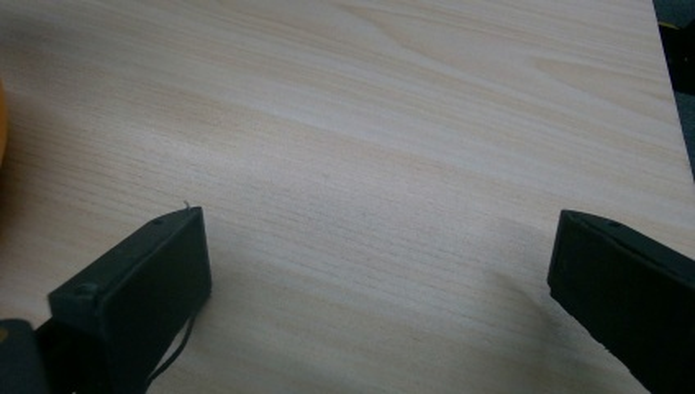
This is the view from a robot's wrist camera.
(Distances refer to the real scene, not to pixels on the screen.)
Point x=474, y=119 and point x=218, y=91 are 3.8 inches apart.
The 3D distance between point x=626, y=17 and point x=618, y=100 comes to 2.4 inches.
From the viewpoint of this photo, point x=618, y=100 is 5.7 inches away.
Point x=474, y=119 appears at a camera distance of 5.3 inches.
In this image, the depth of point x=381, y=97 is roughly 5.4 inches.
